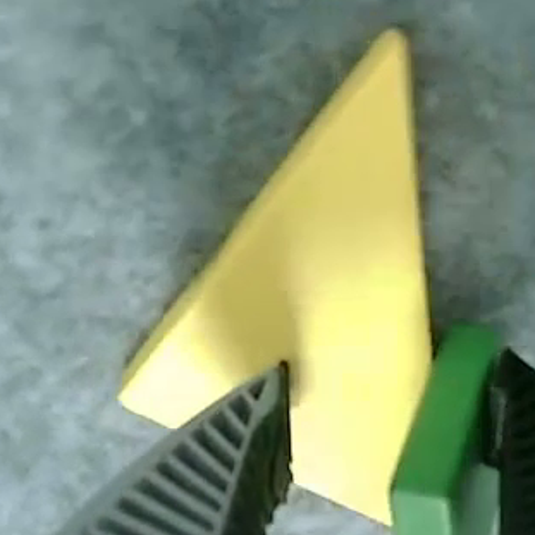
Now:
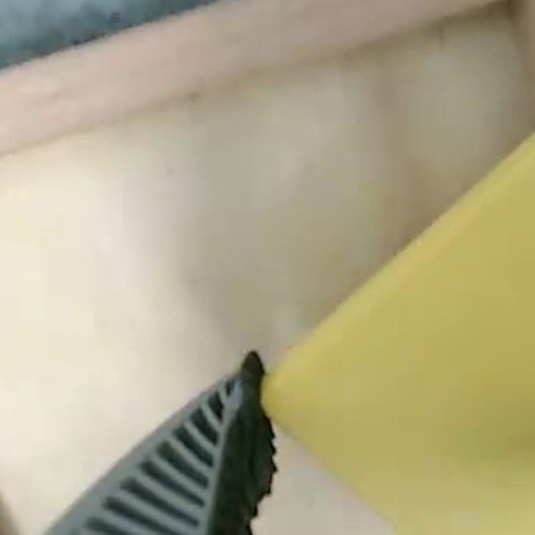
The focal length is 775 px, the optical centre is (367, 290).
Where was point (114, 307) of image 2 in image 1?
out of view
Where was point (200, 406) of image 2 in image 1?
on the gripper
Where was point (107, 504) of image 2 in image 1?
on the gripper
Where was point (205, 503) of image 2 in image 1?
on the gripper
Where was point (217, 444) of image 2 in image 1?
on the gripper
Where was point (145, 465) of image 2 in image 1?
on the gripper
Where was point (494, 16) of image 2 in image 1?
out of view
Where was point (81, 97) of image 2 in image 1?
out of view
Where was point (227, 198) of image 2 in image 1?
out of view
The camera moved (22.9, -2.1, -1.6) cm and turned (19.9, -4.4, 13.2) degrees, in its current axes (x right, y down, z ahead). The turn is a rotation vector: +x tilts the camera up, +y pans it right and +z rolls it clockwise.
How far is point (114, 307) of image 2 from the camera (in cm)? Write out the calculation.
Same point in image 1: out of view, so can't triangulate
Depth ≈ 12.1 cm
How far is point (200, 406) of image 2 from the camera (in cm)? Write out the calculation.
Same point in image 1: it moves with the camera, so can't triangulate
Depth ≈ 10.7 cm
